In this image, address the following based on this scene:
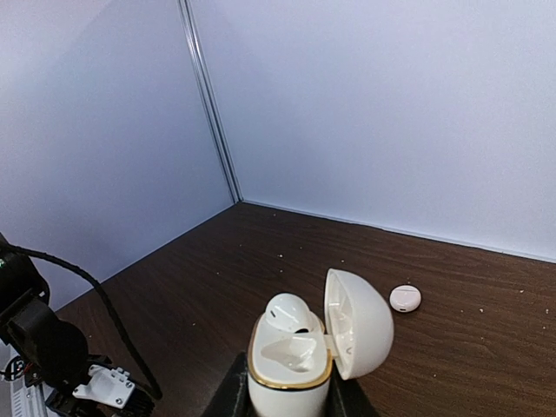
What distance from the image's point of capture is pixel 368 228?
2.123ft

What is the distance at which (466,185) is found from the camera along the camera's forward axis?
47.8 centimetres

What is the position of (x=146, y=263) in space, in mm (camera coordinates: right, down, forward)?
(-364, 153, 724)

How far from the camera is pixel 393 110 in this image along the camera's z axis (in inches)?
20.52

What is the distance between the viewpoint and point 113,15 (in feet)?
2.033

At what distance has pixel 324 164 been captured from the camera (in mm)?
702

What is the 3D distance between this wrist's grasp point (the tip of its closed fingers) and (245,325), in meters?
0.398

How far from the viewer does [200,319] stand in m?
0.493

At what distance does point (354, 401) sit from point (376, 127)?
570mm

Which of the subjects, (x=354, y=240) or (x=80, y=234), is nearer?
(x=354, y=240)

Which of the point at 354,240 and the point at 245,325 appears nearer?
the point at 245,325

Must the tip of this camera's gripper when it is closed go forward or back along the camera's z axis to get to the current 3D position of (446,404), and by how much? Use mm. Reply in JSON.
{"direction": "forward", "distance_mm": 158}

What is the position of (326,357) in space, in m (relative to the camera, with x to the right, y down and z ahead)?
(0.012, 0.040, 0.071)

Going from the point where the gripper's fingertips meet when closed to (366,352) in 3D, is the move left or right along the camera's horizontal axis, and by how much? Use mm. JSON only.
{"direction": "right", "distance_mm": 20}

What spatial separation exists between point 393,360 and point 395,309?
0.311 ft

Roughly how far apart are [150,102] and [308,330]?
2.825ft

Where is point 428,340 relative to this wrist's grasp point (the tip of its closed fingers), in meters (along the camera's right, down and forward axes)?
(0.200, 0.129, 0.252)

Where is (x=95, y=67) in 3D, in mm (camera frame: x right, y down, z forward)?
(-507, -377, 626)

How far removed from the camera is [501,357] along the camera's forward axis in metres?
0.273

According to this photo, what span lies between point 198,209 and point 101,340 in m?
0.548

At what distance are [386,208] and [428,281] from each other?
0.723 ft

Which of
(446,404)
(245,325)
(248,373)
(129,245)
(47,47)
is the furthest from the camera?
(129,245)

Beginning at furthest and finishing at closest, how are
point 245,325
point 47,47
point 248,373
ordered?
1. point 47,47
2. point 245,325
3. point 248,373

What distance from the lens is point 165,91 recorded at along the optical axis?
79.5 centimetres

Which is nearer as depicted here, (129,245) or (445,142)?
(445,142)

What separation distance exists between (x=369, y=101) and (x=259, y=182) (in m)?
0.460

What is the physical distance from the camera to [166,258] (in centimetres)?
73.0
